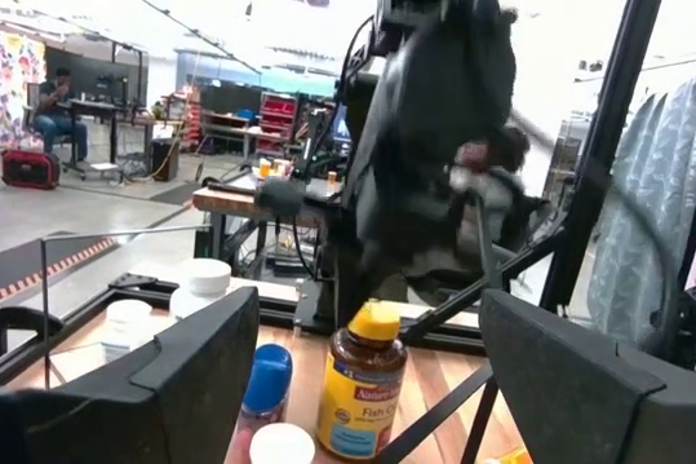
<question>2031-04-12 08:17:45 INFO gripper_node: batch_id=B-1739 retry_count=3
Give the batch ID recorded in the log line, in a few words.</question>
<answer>B-1739</answer>
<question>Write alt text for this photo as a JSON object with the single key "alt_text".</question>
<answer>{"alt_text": "View between two dark gripper fingers of several bottles on a table, with robot equipment and a workshop behind."}</answer>
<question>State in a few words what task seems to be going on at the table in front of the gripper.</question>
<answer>Robotic handling of bottles</answer>
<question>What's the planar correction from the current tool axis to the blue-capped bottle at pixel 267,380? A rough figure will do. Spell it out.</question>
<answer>left three inches, down seven inches</answer>
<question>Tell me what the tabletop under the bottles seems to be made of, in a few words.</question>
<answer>Wood</answer>
